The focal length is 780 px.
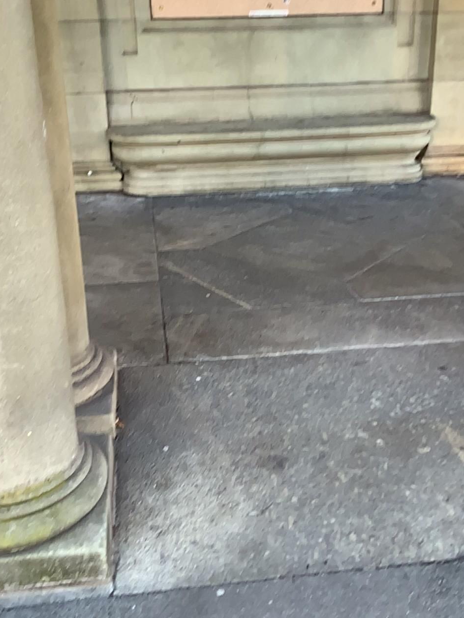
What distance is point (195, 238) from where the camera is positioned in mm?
4727

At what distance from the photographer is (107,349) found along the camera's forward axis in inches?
131

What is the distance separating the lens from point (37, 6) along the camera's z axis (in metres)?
1.76

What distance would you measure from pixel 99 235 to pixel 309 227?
1.32 m

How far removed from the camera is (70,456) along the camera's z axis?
2.18m

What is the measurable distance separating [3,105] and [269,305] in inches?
86.4

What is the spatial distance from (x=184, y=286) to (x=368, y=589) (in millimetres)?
2203

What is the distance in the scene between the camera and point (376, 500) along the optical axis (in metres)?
2.41

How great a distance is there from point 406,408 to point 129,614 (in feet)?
4.33

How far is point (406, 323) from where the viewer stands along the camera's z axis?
354cm

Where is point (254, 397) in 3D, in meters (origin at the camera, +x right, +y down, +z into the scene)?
(0.09, 0.34, 2.98)

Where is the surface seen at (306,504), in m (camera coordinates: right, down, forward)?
(0.23, 0.60, 2.40)

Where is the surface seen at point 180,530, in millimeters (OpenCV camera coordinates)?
(-150, 647, 2308)

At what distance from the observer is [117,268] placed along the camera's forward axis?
14.0 feet

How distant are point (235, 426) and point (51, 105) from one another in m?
1.37

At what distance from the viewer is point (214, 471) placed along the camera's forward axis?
2559 mm

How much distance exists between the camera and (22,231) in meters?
1.87
